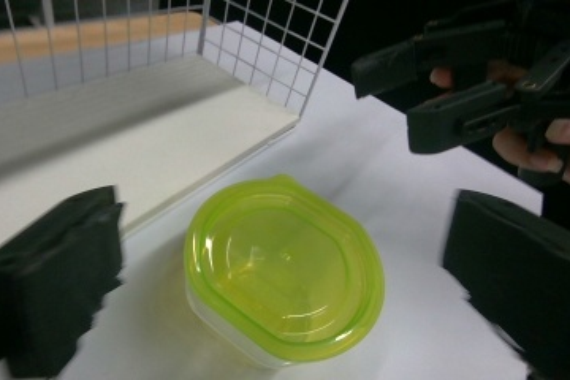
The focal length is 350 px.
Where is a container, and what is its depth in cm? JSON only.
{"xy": [282, 268], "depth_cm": 17.9}
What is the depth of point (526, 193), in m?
0.405
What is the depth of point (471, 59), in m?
0.204
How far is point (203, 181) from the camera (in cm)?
27.8
